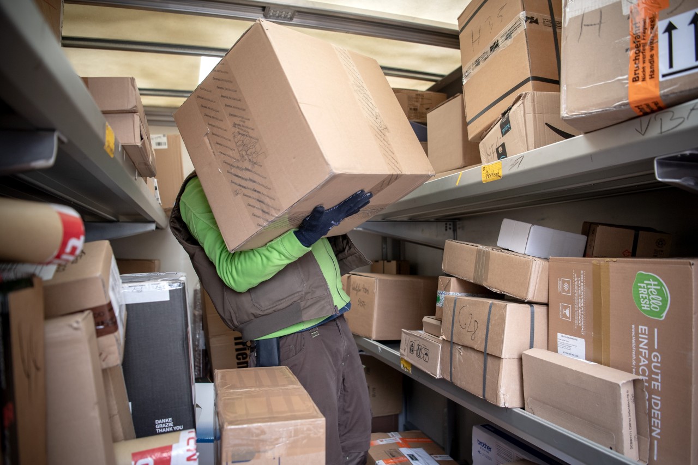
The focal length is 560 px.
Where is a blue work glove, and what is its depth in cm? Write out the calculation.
Location: (329, 217)
Endpoints: (297, 237), (370, 193)
Apparent size = sqrt((370 - 297)^2 + (237 - 193)^2) = 85 px
Physical size: about 23.5 cm
Distance = focal length * physical size / apparent size = 560 * 23.5 / 85 = 154.8 cm
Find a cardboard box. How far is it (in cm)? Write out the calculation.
Location: (296, 134)
Endpoints: (179, 128), (417, 141)
Apparent size = sqrt((417 - 179)^2 + (141 - 128)^2) = 238 px
Physical size: about 61.9 cm
Distance = focal length * physical size / apparent size = 560 * 61.9 / 238 = 145.6 cm
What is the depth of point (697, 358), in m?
1.180
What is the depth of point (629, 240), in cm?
153.6
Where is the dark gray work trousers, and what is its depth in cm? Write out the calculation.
Location: (332, 386)
Endpoints: (311, 328), (360, 464)
Apparent size = sqrt((360 - 311)^2 + (464 - 328)^2) = 145 px
Physical size: about 47.8 cm
Distance = focal length * physical size / apparent size = 560 * 47.8 / 145 = 184.6 cm
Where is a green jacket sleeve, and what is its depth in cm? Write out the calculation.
Location: (236, 261)
Endpoints: (179, 208), (276, 272)
Apparent size = sqrt((276 - 179)^2 + (272 - 208)^2) = 116 px
Physical size: about 35.0 cm
Distance = focal length * physical size / apparent size = 560 * 35.0 / 116 = 169.0 cm
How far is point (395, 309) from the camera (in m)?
2.369
